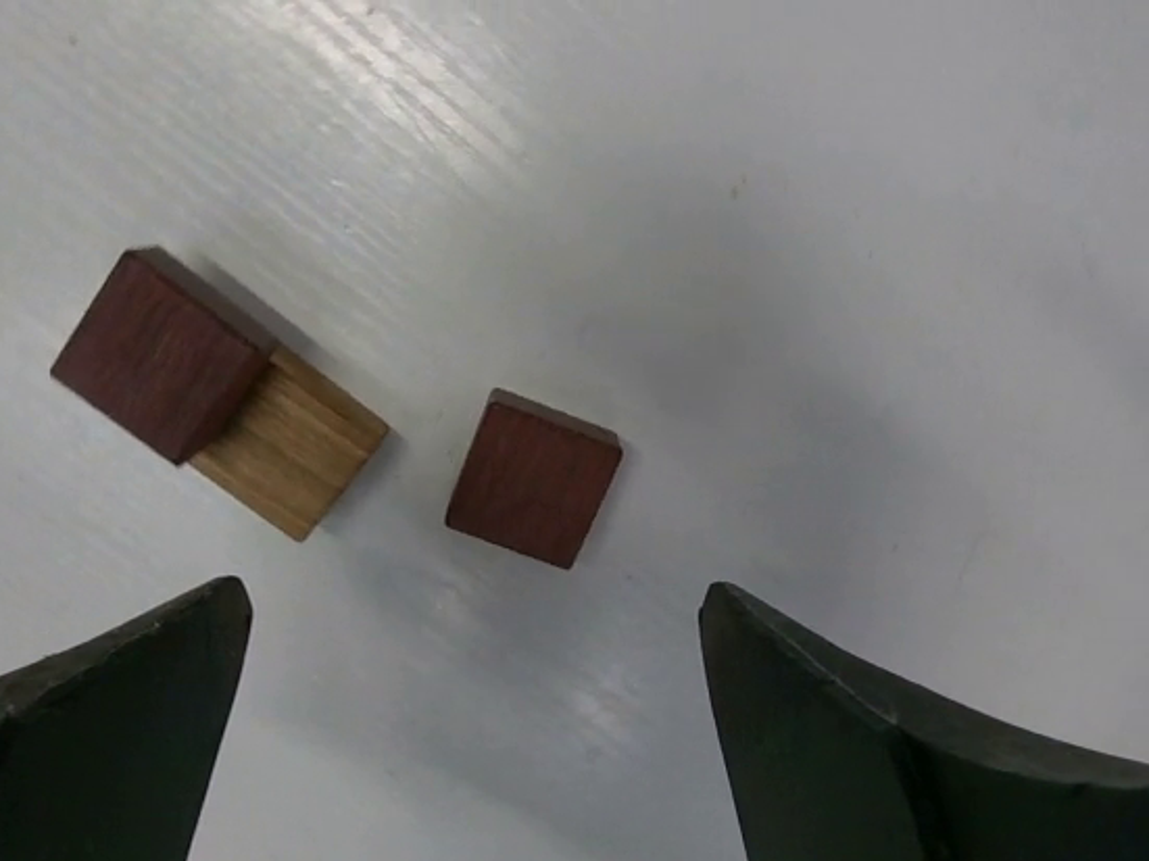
(1) What would you say the width of the brown block at [541, 468] is? Tell me briefly.
Solution: Maybe 3.0 cm.
(2) Depth of the brown block at [541, 468] from the viewer? Tell me briefly.
Solution: Approximately 17.1 cm.
(3) Let me know the depth of the light wood block at [301, 438]. Tell me briefly.
Solution: Depth: 17.0 cm.
